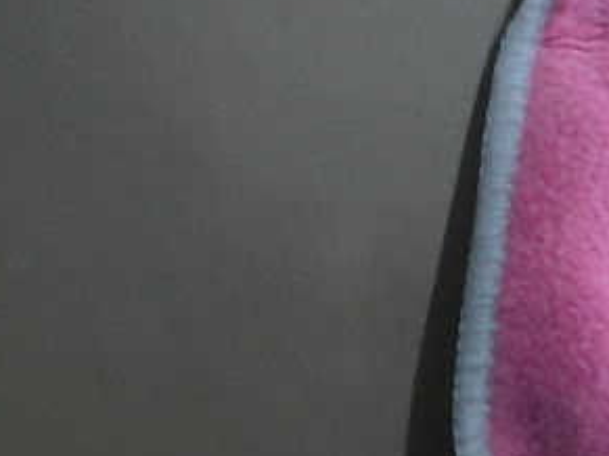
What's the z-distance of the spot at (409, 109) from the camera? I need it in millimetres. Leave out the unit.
168
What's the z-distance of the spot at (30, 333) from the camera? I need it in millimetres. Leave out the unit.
168
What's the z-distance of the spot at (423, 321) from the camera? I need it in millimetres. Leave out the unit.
170
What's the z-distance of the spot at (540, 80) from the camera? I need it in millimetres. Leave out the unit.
166
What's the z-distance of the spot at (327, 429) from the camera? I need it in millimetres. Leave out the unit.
170
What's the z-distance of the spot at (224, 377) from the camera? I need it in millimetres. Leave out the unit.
169
